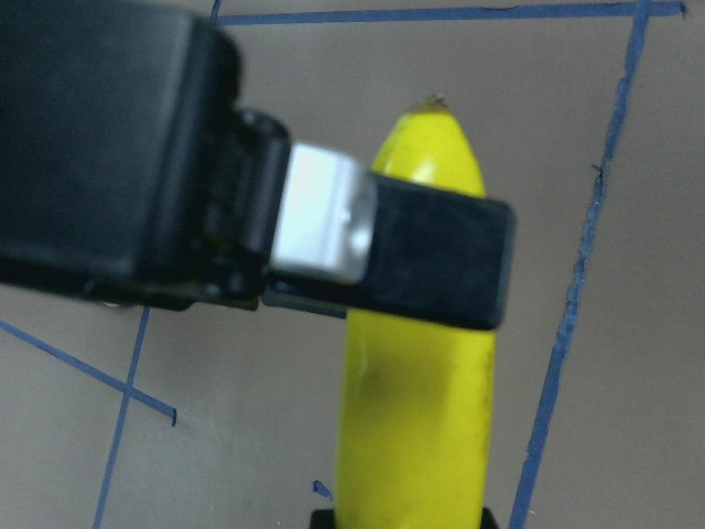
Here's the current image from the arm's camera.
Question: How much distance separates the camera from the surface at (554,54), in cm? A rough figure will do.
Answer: Around 36 centimeters.

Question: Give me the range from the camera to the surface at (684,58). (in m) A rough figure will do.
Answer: Around 0.32 meters.

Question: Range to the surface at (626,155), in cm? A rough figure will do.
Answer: Around 34 centimeters.

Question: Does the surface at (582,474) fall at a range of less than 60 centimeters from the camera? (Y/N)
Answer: Y.

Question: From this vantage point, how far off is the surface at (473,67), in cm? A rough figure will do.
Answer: Around 39 centimeters.

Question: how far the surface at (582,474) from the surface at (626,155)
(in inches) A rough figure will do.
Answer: Around 8 inches.

